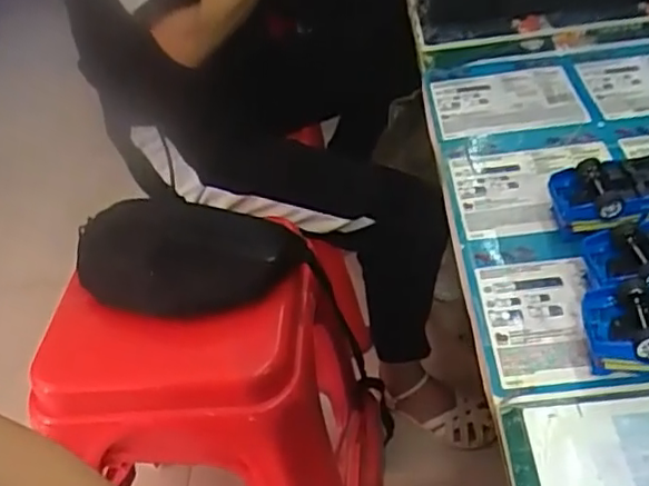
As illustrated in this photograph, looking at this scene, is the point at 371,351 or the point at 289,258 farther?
the point at 371,351

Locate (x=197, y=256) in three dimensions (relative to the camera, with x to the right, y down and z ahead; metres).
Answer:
(-0.152, 0.016, 0.855)

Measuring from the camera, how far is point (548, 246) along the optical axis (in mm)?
529

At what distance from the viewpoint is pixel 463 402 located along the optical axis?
125.4cm

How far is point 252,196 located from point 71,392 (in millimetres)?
412

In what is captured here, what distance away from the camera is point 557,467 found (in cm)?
38.1

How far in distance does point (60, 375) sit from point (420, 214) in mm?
577

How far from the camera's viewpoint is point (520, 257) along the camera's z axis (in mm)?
523

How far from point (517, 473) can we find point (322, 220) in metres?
0.71

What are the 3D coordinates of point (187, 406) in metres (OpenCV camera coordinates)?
(-0.147, 0.176, 0.762)

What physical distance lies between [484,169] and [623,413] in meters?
0.27

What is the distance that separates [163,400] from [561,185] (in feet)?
1.56

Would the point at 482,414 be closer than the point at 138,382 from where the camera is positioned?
No

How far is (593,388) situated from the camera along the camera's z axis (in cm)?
42.2

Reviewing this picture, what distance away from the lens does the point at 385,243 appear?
113.2cm

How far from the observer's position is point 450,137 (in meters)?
0.68

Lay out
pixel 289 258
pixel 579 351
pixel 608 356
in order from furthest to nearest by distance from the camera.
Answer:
1. pixel 289 258
2. pixel 579 351
3. pixel 608 356

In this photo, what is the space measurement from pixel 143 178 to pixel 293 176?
0.25m

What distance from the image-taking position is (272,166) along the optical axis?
1.19 metres

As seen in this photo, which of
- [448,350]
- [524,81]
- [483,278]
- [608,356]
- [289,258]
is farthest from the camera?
[448,350]

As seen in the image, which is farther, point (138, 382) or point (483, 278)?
point (138, 382)

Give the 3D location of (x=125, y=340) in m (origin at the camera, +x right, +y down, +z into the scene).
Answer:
(-0.231, 0.114, 0.831)

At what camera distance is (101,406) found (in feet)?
2.55
